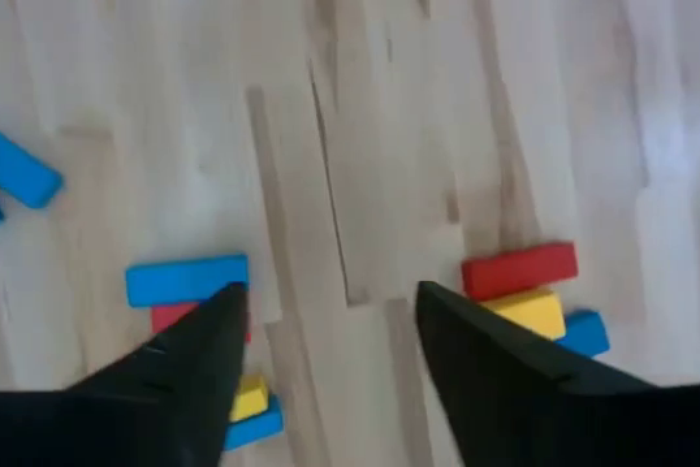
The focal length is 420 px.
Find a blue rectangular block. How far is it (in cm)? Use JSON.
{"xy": [180, 281], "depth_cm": 26.2}
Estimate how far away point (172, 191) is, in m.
0.27
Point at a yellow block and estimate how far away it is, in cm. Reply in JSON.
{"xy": [253, 392], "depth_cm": 26.1}
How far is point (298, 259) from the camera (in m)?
0.28
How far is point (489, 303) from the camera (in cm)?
28.2
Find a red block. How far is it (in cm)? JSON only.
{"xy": [506, 273], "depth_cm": 28.4}
